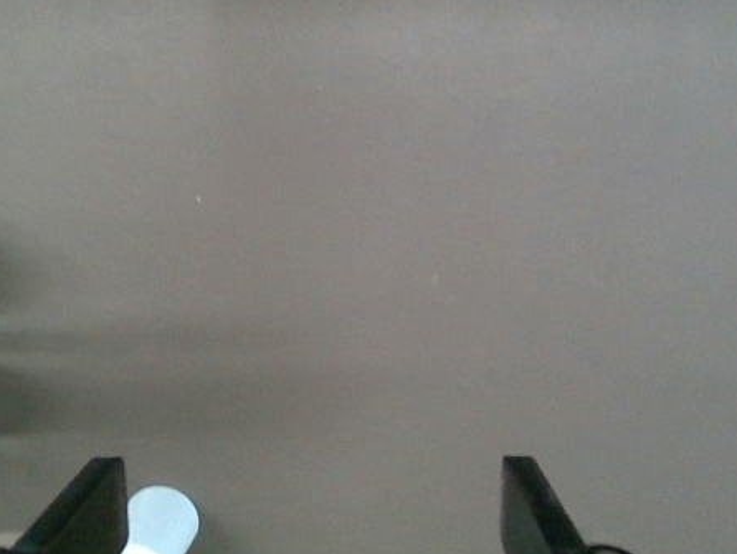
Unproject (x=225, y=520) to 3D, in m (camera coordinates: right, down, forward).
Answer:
(-0.146, 0.248, 0.654)

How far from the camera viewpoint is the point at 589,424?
645mm

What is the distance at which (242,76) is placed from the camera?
0.558m

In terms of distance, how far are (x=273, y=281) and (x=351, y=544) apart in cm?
28.7

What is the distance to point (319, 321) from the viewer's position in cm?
61.1

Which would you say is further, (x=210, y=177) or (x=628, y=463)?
(x=628, y=463)

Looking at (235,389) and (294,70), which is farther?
(235,389)

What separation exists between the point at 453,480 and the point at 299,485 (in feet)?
0.507

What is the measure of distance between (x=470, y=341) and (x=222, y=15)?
37.5 centimetres

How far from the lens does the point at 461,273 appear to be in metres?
0.606

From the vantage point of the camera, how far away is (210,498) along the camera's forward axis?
0.648m

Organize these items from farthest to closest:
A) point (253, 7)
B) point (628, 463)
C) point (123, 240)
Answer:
point (628, 463), point (123, 240), point (253, 7)

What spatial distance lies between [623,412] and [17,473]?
61.0cm

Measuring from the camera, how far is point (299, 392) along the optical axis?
627 millimetres

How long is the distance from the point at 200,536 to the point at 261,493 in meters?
0.081

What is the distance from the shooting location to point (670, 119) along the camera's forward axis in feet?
1.907

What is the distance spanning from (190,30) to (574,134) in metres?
0.355

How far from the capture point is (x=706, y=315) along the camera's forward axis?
0.624 metres

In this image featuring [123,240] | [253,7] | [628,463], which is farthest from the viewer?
[628,463]

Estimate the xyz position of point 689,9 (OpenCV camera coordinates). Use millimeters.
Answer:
(282, -235, 560)

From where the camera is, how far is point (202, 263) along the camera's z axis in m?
0.594

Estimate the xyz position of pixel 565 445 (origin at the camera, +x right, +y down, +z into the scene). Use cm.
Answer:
(19.6, 16.7, 64.9)
